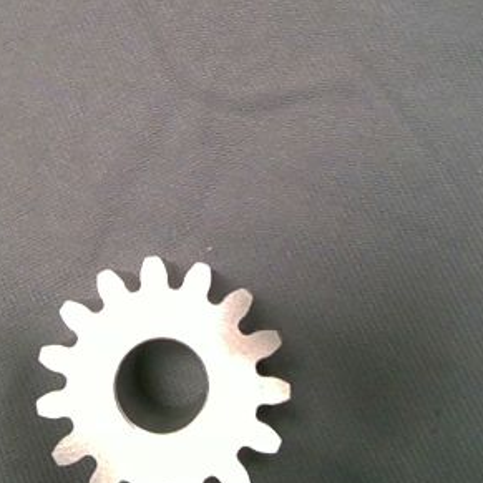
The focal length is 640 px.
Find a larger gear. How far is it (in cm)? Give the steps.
Location: (178, 460)
Endpoints: (66, 384), (288, 398)
Span in pixels = sqrt((288 - 66)^2 + (398 - 384)^2) = 222 px
Physical span ≈ 3.7 cm
Distance = focal length * physical span / span in pixels = 640 * 3.7 / 222 = 10.7 cm
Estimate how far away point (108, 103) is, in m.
0.142
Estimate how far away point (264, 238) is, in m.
0.135
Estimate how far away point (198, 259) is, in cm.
13.6
